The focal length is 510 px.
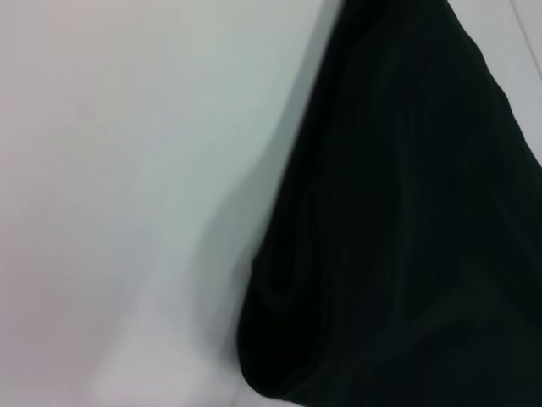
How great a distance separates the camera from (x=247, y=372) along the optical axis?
184mm

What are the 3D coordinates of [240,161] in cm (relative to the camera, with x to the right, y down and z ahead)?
(-0.9, -1.6, 18.7)

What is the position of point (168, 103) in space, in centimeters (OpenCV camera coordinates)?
(-3.1, -3.2, 16.2)

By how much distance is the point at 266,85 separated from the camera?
0.196 meters

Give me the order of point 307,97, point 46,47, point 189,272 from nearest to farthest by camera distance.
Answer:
point 46,47, point 189,272, point 307,97

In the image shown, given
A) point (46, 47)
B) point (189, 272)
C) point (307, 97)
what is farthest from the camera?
point (307, 97)

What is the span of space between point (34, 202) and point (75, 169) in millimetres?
14

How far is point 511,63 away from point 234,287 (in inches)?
12.20

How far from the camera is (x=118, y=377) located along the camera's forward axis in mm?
151

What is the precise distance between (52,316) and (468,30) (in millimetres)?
300

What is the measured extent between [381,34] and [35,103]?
158 mm

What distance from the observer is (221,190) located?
0.180m

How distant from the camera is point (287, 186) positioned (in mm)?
204

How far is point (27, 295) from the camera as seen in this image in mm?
132

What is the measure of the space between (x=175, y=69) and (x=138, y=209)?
4.6 cm

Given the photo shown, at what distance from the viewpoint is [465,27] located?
32.3 centimetres

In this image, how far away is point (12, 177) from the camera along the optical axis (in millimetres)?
129

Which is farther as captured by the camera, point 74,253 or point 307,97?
point 307,97

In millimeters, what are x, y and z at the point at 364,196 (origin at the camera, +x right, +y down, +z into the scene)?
(42, -4, 216)

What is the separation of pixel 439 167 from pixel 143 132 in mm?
199

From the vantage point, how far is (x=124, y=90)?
5.94 inches

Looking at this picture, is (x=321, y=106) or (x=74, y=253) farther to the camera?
(x=321, y=106)

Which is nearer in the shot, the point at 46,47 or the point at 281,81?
the point at 46,47
